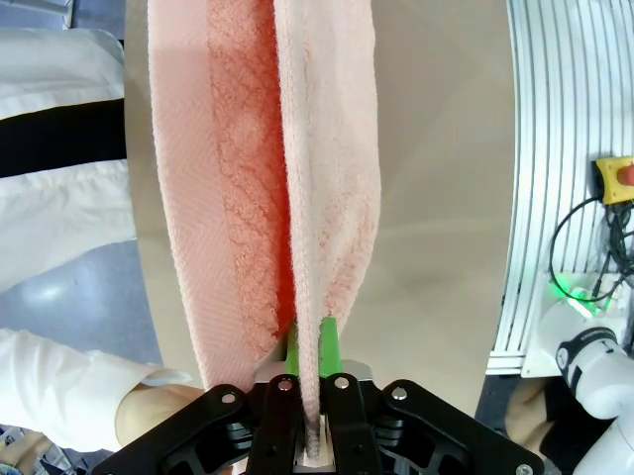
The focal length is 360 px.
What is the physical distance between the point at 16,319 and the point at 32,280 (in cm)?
58.1

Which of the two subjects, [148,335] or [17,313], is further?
[17,313]

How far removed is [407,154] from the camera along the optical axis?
17.98 inches

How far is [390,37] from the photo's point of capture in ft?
1.36

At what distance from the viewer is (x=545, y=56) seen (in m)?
0.48

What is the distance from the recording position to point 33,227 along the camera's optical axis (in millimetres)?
401

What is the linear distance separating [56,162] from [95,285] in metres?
1.62

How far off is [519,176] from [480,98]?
0.21m

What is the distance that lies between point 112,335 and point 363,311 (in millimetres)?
1850

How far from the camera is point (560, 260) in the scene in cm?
57.9

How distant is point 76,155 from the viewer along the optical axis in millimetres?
439

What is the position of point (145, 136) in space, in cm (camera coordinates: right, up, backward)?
(-27.2, 17.1, -51.3)

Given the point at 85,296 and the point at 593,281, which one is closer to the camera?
the point at 593,281

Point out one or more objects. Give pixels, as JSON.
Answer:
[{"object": "towel", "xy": [327, 179]}]

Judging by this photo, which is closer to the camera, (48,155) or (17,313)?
(48,155)

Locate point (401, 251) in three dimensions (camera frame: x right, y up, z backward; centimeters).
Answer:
(12.1, -1.2, -49.5)

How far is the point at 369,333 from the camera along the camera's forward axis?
541 mm

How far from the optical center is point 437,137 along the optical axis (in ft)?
1.45
